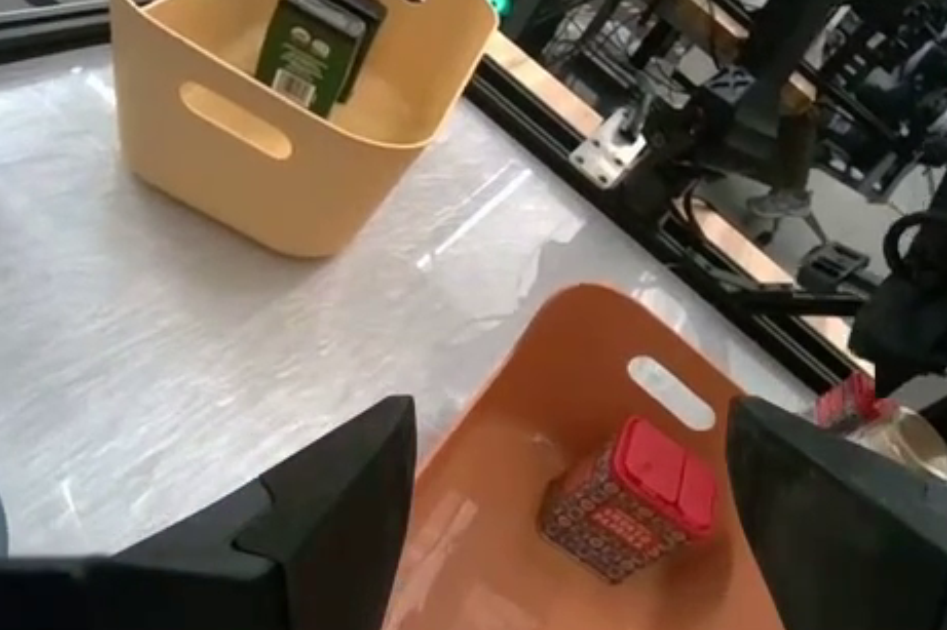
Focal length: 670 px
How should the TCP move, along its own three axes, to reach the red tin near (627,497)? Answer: 46 mm to the right, 152 mm down, 197 mm forward
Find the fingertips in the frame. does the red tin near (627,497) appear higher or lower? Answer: lower
